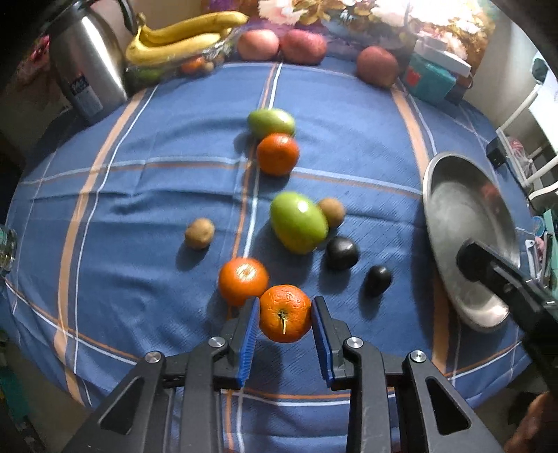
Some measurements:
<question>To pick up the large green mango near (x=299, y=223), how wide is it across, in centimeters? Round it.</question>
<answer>The width of the large green mango near (x=299, y=223) is 4 cm.</answer>
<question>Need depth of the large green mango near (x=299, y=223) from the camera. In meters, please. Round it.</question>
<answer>The distance between the lens and the large green mango near (x=299, y=223) is 0.15 m.</answer>
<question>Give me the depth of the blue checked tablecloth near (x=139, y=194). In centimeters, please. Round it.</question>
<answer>In camera coordinates, the blue checked tablecloth near (x=139, y=194) has a depth of 18 cm.</answer>
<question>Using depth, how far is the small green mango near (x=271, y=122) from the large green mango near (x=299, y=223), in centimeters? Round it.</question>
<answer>In the real scene, the small green mango near (x=271, y=122) and the large green mango near (x=299, y=223) are separated by 11 cm, point to point.</answer>
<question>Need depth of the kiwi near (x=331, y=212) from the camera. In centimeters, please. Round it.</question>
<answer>The camera is separated from the kiwi near (x=331, y=212) by 17 cm.</answer>
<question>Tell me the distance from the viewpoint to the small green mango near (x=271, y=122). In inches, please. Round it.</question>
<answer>Seen from the camera, the small green mango near (x=271, y=122) lies at a depth of 7 in.</answer>
